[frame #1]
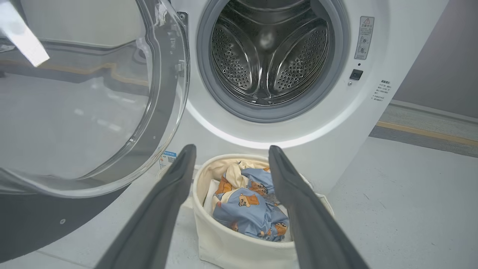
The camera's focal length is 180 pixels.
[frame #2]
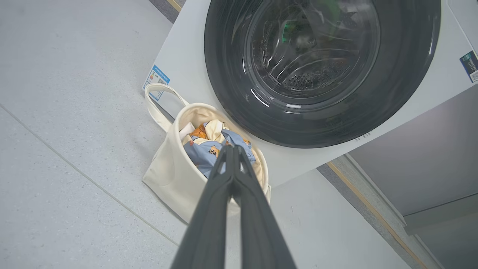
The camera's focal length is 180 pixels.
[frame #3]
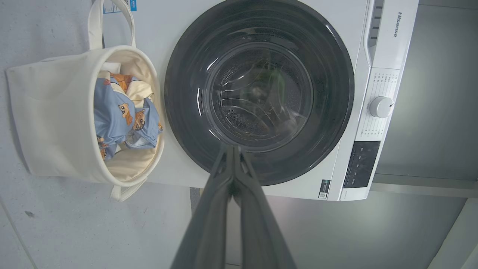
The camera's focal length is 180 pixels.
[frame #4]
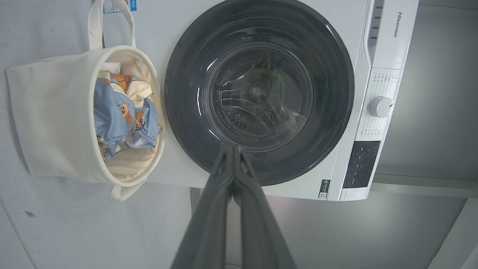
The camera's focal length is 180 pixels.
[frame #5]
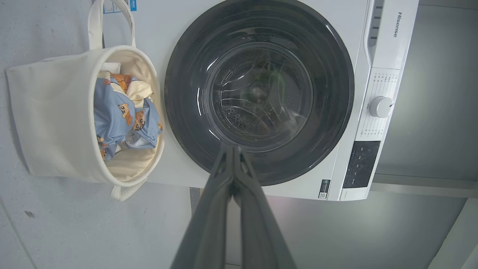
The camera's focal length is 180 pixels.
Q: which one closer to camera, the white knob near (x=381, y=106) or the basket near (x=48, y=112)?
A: basket
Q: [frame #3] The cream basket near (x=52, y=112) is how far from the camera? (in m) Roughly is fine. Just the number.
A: 0.31
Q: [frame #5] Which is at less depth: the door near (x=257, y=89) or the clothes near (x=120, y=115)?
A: clothes
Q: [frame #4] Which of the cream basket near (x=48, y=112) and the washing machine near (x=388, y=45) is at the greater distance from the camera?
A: washing machine
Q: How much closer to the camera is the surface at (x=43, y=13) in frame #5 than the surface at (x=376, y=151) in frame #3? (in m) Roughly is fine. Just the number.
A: 0.14
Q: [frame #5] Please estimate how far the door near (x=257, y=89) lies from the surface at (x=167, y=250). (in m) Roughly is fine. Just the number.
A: 1.09
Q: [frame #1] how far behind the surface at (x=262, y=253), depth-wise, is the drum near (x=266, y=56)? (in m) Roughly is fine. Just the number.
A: 0.33
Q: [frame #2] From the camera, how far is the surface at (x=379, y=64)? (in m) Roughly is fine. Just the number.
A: 0.38
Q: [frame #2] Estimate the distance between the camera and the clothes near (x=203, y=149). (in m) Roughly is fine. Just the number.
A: 0.44
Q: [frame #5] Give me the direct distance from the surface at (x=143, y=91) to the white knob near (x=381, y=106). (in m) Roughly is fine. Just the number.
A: 0.60
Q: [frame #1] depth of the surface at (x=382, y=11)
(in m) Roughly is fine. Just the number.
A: 0.32
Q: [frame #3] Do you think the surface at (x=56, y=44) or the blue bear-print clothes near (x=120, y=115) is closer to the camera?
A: blue bear-print clothes near (x=120, y=115)
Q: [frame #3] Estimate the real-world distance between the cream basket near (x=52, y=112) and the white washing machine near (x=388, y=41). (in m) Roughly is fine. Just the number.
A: 0.72
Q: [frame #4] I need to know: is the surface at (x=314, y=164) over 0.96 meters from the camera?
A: Nope
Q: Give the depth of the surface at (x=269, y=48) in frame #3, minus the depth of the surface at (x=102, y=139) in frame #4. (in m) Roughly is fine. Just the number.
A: 0.15
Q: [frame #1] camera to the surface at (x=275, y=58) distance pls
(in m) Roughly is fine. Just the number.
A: 0.70
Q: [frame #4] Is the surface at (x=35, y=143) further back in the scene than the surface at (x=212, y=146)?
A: Nope
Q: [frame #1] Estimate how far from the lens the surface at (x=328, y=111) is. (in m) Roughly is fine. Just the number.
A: 0.46
